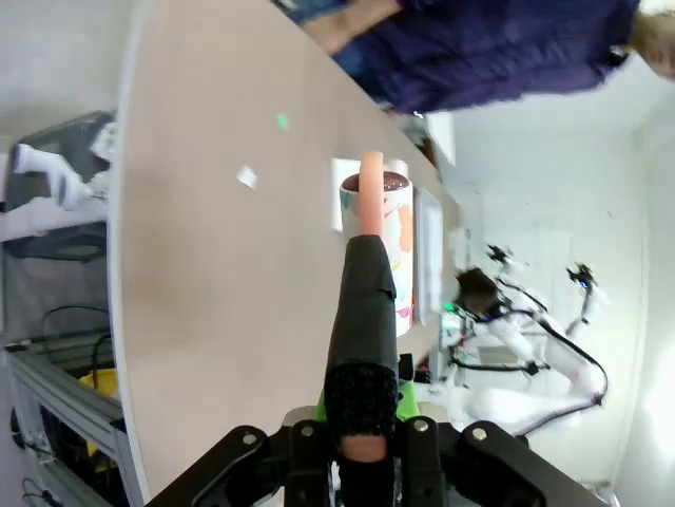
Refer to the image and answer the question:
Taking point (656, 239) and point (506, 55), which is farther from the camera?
point (656, 239)

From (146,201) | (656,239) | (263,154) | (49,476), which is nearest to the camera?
(146,201)

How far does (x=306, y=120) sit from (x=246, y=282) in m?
0.230

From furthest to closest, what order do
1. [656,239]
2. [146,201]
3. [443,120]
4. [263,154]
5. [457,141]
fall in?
[457,141], [656,239], [443,120], [263,154], [146,201]

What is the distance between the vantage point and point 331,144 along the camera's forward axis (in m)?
0.534

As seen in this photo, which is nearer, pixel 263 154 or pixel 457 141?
pixel 263 154

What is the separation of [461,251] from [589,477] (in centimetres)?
307.3

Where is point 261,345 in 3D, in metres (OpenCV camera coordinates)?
(-0.081, 0.090, 0.383)

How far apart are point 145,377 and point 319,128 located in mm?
382

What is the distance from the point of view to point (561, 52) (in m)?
0.609

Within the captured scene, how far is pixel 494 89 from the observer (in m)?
0.731

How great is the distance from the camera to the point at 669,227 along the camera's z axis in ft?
8.077

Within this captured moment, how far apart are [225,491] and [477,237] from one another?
4114mm

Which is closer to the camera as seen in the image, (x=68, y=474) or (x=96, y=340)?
(x=68, y=474)

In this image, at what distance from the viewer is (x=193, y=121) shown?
293mm

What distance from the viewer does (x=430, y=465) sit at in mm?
82

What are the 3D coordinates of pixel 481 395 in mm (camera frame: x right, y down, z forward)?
(427, 412, 1053)

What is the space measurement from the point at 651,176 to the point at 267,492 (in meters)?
4.160

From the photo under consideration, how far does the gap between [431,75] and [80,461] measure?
3.796 ft

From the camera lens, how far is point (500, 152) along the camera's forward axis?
3.777 meters

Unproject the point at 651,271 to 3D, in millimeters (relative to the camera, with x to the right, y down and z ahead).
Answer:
(3031, 129, 2850)

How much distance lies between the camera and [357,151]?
0.621 m

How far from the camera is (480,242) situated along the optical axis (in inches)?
152.70
